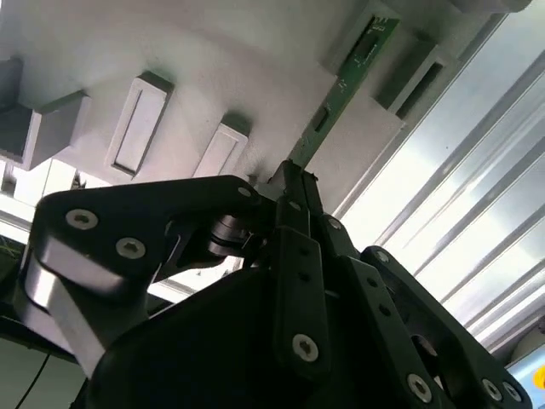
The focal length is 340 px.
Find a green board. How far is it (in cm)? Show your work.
Position in the image: (352, 72)
Endpoints: (296, 164), (386, 18)
Span in pixels = √((386 - 296)² + (164 - 18)²) = 172 px
Actual span ≈ 7.5 cm
Depth = focal length × actual span / span in pixels = 340 × 7.5 / 172 = 14.8 cm
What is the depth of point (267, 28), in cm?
16.6
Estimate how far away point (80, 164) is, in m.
0.203
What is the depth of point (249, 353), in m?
0.067
